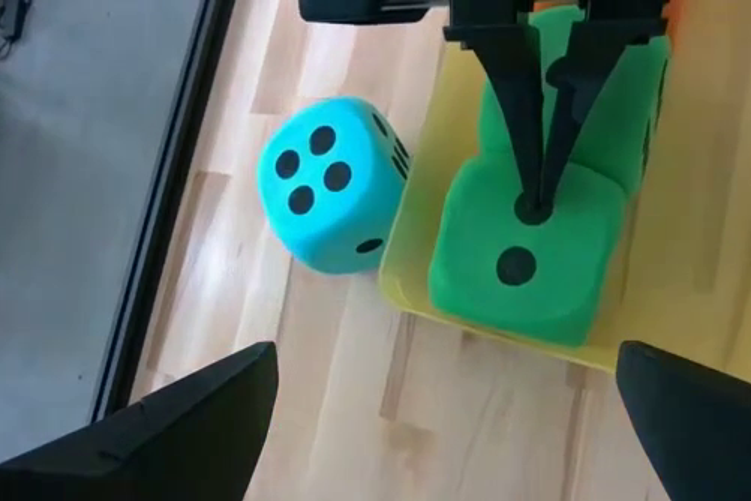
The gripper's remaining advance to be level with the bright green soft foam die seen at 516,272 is 10.3 centimetres.
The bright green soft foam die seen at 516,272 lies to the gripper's right.
